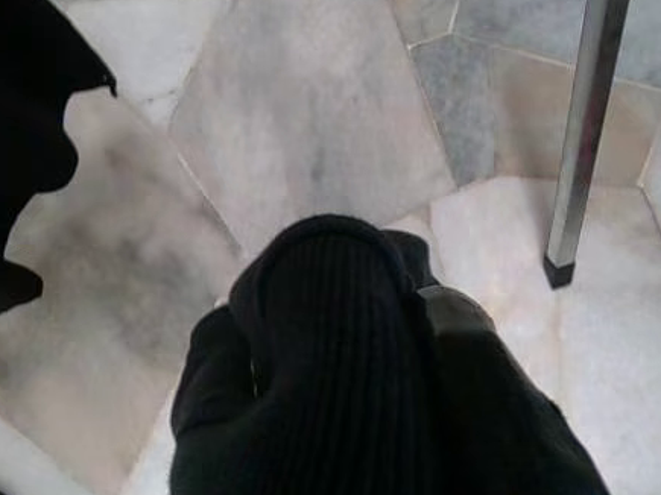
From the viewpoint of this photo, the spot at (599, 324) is 64.3 centimeters away.
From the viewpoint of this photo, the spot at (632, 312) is 64.5 centimeters away.
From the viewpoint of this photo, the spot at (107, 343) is 62.1 centimeters away.
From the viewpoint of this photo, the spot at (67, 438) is 60.7 centimeters away.
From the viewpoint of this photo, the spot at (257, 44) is 66.6 centimeters away.
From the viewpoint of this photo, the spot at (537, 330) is 63.9 centimeters away.
